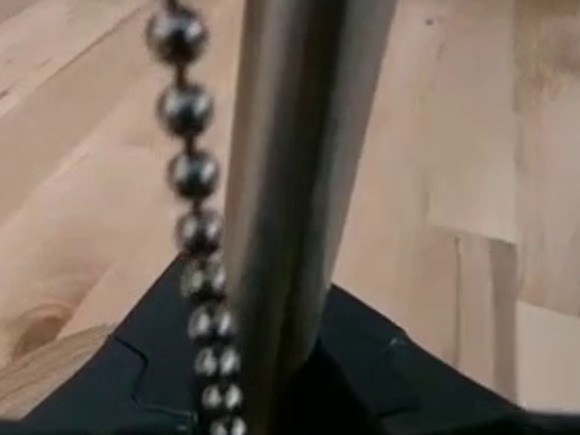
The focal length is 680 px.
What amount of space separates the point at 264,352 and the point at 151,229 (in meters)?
0.162

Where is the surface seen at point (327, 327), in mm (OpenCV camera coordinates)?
(4, 12, 79)

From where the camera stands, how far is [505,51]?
0.384 meters

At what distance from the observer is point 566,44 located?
400mm

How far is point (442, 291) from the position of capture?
23.7 cm

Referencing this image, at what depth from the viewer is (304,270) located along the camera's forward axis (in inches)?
2.72

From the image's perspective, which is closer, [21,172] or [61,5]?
[21,172]

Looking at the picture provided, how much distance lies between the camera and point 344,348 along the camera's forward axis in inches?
2.95

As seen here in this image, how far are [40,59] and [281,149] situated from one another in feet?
0.907

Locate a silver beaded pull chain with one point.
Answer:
(185, 105)

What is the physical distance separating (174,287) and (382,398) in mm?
34

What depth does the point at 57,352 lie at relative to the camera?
7.26 inches

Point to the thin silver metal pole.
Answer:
(310,149)

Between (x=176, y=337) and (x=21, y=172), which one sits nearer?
(x=176, y=337)

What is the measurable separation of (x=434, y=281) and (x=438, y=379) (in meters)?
0.174

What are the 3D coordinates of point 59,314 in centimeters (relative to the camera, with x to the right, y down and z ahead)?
(-6.8, 2.9, 19.5)

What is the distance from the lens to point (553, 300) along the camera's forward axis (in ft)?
0.796

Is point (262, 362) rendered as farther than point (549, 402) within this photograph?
No

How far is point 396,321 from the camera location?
224 millimetres
